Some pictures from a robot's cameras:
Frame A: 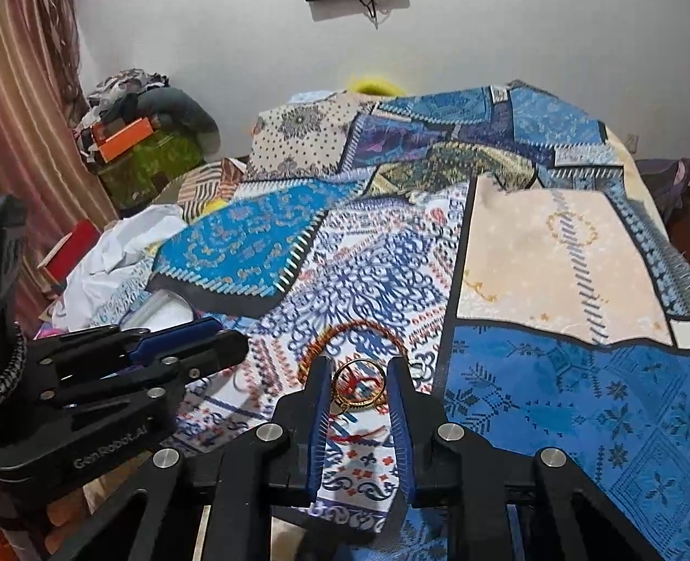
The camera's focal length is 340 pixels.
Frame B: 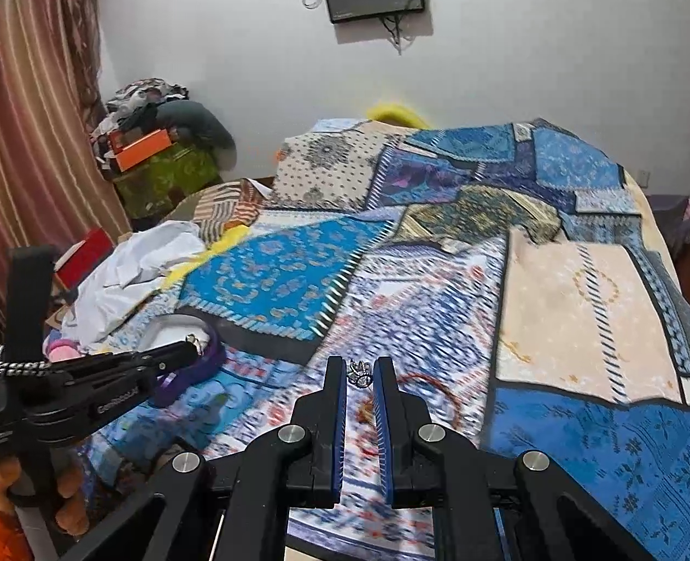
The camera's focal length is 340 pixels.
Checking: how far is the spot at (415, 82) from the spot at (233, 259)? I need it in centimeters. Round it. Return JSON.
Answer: {"value_cm": 124}
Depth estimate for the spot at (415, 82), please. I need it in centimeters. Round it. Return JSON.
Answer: {"value_cm": 124}
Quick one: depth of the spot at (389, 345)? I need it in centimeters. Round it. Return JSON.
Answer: {"value_cm": 23}
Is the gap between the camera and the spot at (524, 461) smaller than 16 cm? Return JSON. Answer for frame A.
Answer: {"value": true}
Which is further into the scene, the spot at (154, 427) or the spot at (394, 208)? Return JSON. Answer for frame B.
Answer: {"value": "spot at (394, 208)"}
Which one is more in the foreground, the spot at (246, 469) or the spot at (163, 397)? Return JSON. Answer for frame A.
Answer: {"value": "spot at (246, 469)"}
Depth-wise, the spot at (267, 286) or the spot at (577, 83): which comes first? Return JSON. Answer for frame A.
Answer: {"value": "spot at (267, 286)"}
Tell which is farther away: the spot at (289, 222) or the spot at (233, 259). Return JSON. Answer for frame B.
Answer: {"value": "spot at (289, 222)"}
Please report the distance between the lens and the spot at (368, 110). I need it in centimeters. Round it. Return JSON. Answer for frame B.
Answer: {"value_cm": 139}
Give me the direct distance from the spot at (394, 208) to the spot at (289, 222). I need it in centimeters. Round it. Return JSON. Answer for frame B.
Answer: {"value_cm": 22}
